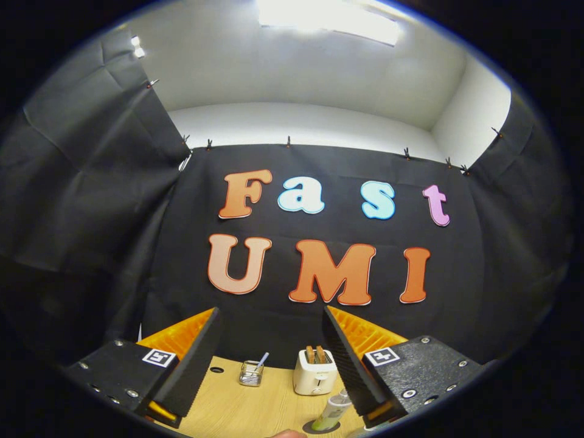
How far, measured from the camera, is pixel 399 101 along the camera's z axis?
1704mm

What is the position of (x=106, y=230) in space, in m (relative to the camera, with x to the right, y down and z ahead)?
(-0.696, 0.042, 0.508)

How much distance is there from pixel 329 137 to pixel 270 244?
55.38 inches

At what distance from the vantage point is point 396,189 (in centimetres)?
94.7

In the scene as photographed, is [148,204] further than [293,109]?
No

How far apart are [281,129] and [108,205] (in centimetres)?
164.2

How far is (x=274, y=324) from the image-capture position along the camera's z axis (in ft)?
2.17

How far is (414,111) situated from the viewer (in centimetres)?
179.1

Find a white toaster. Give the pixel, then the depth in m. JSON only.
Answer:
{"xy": [314, 371], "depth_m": 0.392}

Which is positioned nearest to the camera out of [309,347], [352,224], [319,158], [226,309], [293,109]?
[309,347]

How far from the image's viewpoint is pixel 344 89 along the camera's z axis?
5.623ft

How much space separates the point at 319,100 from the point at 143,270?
2.45 meters

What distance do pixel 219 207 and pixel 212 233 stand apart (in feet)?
0.51

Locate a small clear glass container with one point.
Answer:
[250, 372]

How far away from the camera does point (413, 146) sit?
1.75 metres

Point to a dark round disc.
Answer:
(308,428)

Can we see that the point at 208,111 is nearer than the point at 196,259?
No

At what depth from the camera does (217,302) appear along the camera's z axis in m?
0.71

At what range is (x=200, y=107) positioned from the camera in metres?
2.01

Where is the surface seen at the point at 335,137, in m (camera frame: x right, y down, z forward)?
(0.420, -0.871, 1.699)
